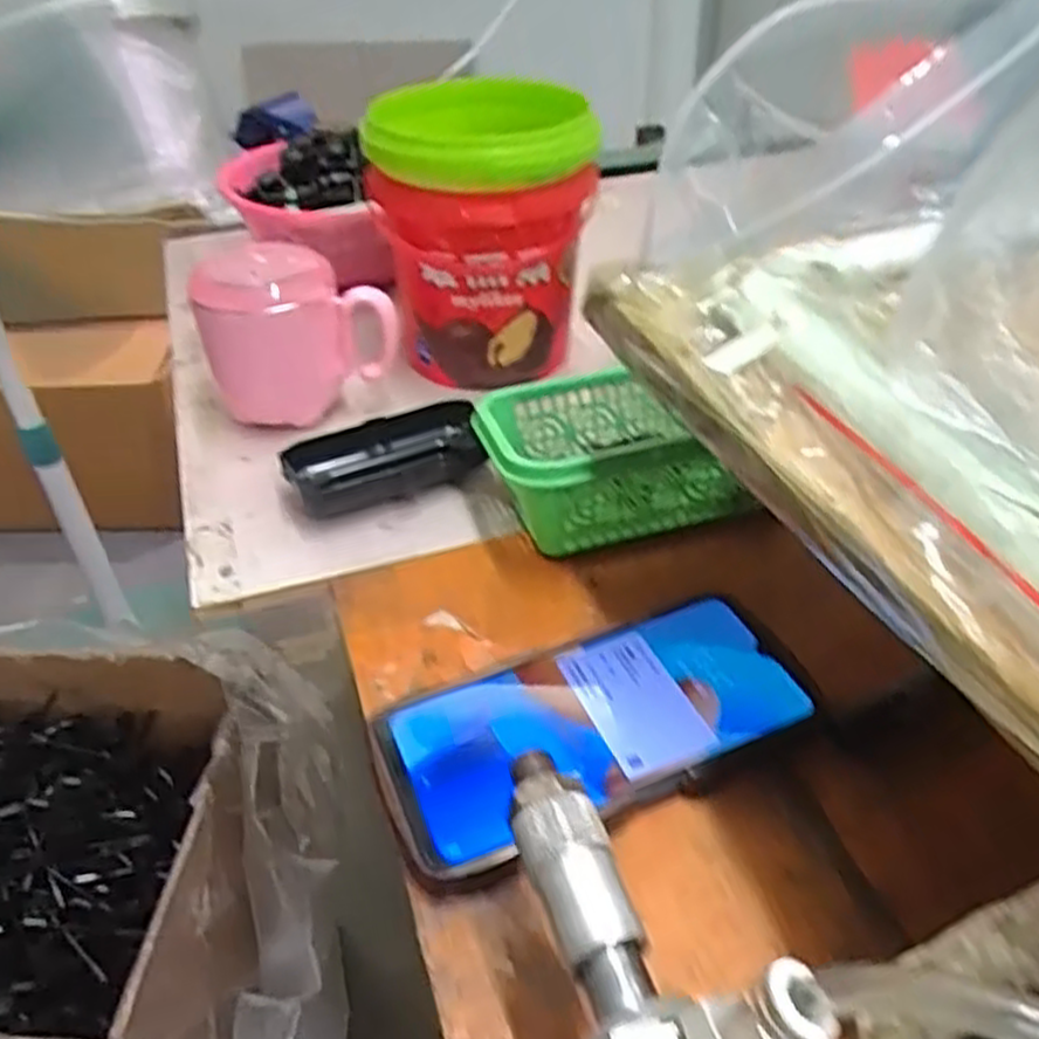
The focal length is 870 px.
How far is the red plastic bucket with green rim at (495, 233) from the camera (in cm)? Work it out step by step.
Edge pixels: (479, 77), (479, 391)
Physical size across the view ≈ 19.7 cm
Size in pixels = 391 − 77 = 314 px
Depth = focal length × physical size / size in pixels = 870 × 19.7 / 314 = 54.6 cm
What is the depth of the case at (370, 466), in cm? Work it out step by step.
Edge pixels: (290, 484), (476, 435)
Physical size across the view ≈ 10.5 cm
Size in pixels = √((476 − 290)² + (484 − 435)²) = 192 px
Depth = focal length × physical size / size in pixels = 870 × 10.5 / 192 = 47.6 cm
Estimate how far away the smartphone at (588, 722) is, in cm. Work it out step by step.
Edge pixels: (391, 817), (787, 660)
Physical size across the view ≈ 16.4 cm
Size in pixels = √((787 − 391)² + (817 − 660)²) = 426 px
Depth = focal length × physical size / size in pixels = 870 × 16.4 / 426 = 33.5 cm
